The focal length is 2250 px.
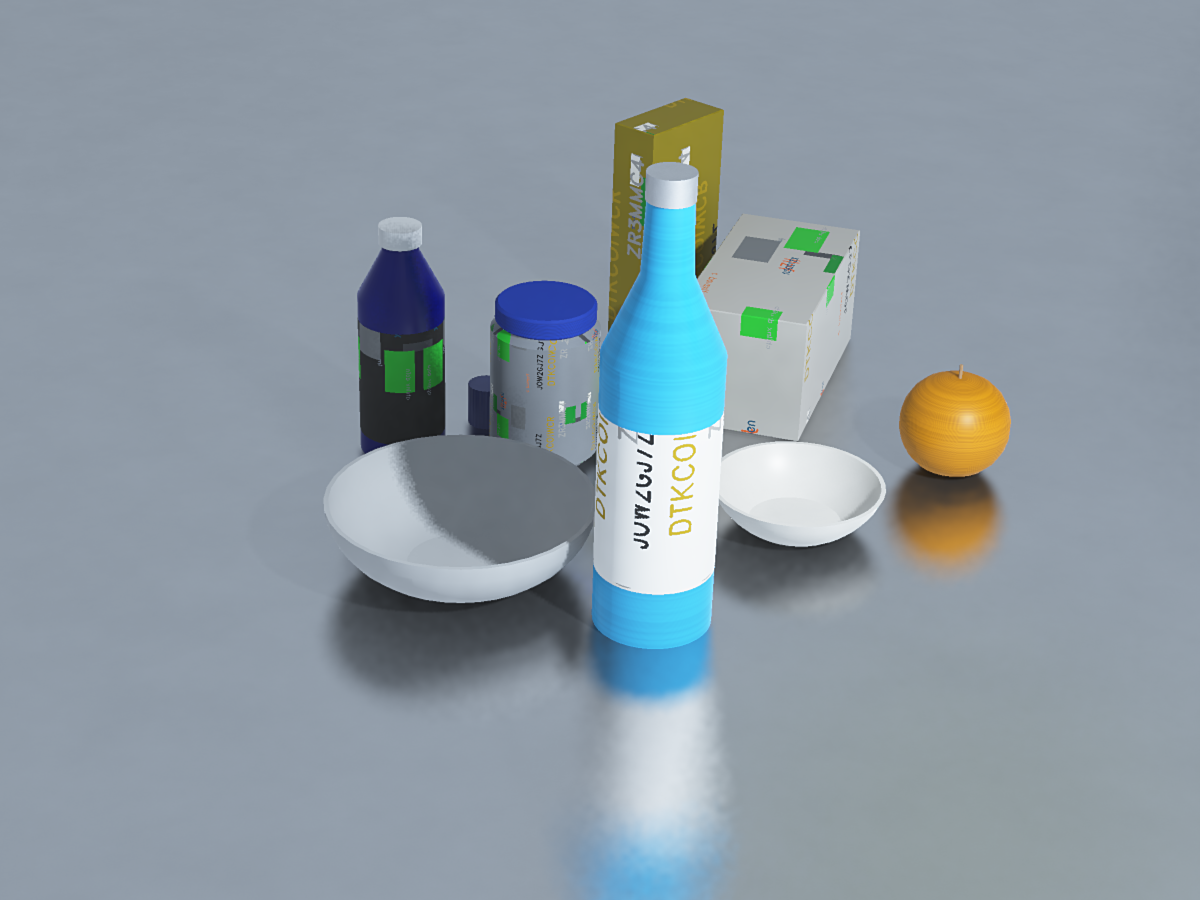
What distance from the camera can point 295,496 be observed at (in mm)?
1552

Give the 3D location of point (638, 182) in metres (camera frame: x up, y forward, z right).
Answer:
(0.204, 1.718, 0.029)

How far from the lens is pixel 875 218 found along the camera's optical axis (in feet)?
6.66

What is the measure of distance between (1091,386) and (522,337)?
1.561 feet

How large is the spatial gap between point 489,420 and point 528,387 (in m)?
0.10

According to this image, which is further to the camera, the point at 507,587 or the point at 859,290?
the point at 859,290

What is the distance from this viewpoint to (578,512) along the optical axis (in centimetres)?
148.1

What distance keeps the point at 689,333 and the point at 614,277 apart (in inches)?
18.41

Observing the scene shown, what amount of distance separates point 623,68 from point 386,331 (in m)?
0.91

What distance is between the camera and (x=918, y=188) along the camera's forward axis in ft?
6.88

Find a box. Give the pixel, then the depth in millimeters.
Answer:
(780,318), 1608 millimeters

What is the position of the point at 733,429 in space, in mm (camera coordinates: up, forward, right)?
(15, 1656, 98)

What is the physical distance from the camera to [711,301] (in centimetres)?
163.1

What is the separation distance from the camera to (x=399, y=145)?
7.078 ft

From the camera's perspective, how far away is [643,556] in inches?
53.76

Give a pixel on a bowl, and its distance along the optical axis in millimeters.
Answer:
[460,516], 1519 millimeters

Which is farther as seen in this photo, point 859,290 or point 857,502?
point 859,290

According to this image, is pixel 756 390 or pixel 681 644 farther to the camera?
pixel 756 390

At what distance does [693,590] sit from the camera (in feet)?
4.55
